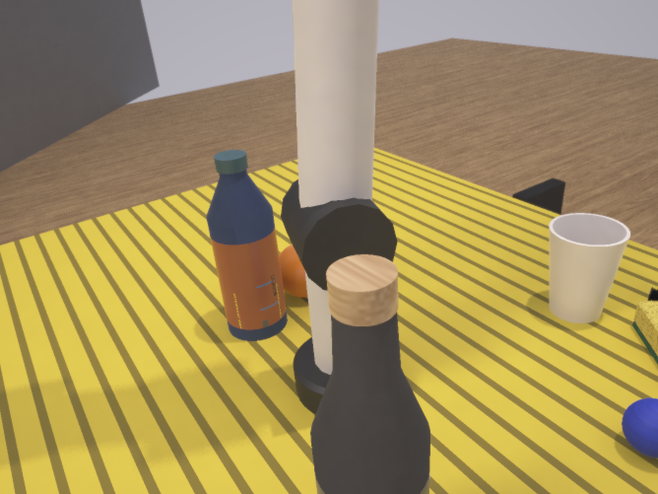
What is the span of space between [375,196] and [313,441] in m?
0.637

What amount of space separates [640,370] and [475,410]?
0.526 ft

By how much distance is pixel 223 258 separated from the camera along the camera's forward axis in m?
0.527

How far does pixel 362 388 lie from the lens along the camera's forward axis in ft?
0.785

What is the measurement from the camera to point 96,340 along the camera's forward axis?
589mm

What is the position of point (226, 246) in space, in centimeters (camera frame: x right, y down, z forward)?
(-9.7, -0.1, 51.7)

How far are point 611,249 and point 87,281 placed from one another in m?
0.606

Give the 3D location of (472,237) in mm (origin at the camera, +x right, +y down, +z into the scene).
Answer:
(191, -13, 732)

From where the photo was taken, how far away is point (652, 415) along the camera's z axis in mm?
393

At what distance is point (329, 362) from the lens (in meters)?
0.456

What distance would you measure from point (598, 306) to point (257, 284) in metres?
0.338

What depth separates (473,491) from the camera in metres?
0.395

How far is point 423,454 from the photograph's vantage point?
0.257 m

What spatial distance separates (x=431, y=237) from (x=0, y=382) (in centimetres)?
52.8

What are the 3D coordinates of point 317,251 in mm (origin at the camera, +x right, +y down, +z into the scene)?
(-8, 3, 383)

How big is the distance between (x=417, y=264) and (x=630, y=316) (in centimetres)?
23.7

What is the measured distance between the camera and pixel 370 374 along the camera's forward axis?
9.29 inches

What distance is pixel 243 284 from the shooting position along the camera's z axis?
1.754 feet
